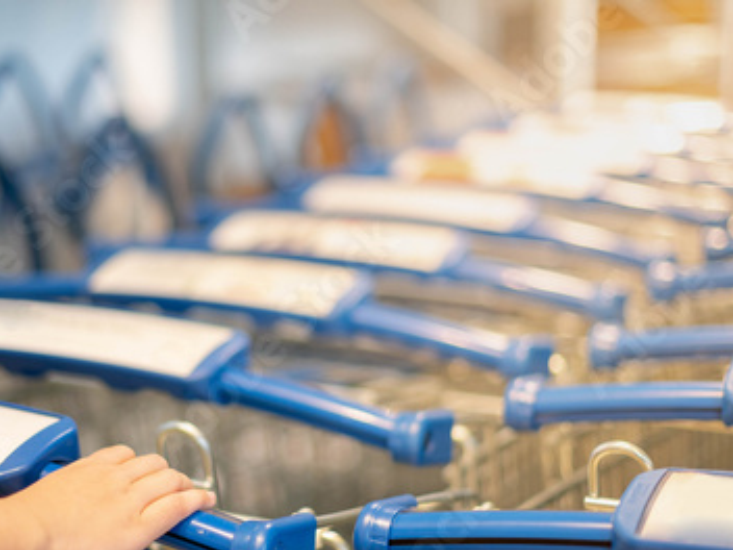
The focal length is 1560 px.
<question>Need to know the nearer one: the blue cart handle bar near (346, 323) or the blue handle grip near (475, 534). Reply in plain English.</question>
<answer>It's the blue handle grip.</answer>
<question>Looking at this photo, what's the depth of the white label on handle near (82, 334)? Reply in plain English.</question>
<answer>The white label on handle near (82, 334) sits about 116.4 centimetres away.</answer>
